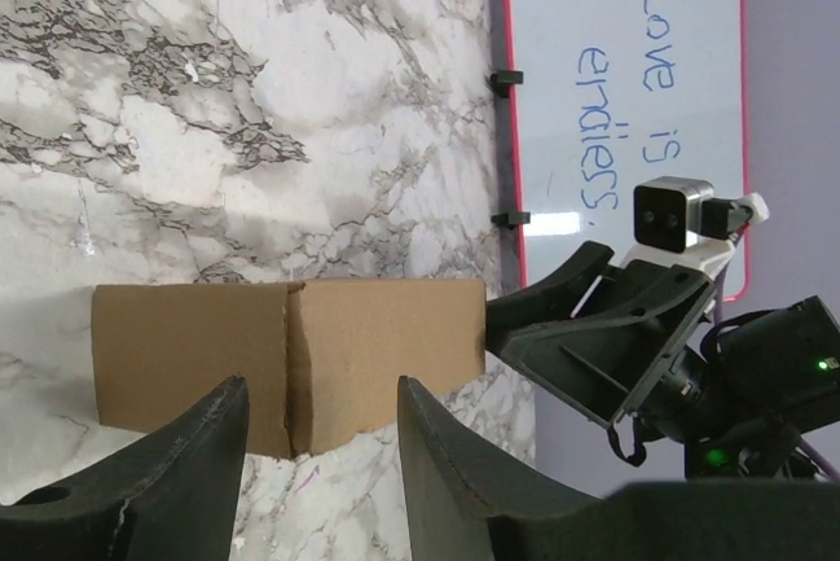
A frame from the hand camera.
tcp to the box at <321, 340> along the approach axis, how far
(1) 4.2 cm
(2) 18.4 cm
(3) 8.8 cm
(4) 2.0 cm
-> (4)
